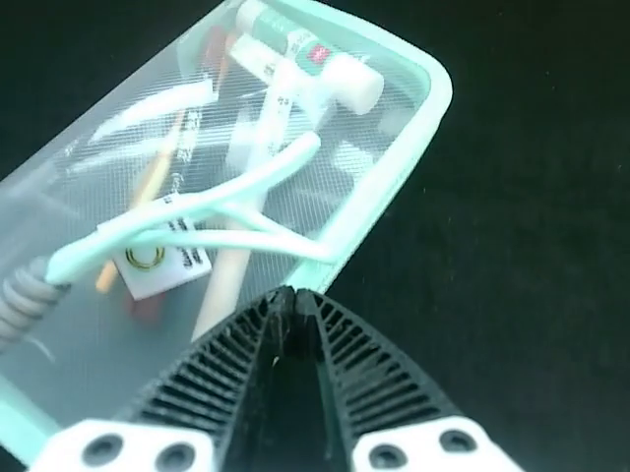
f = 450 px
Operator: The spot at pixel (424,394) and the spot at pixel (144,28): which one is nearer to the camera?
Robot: The spot at pixel (424,394) is closer.
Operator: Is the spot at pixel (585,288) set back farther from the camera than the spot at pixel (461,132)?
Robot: no
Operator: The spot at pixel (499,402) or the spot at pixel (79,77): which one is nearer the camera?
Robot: I'd say the spot at pixel (499,402).
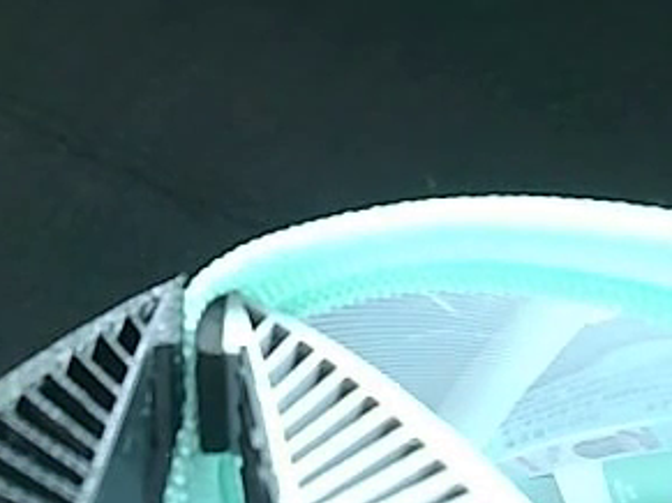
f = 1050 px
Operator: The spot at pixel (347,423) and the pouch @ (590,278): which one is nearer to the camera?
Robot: The spot at pixel (347,423) is closer.
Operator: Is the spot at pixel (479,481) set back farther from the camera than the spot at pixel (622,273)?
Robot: no
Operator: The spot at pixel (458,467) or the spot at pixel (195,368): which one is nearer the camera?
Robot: I'd say the spot at pixel (458,467).
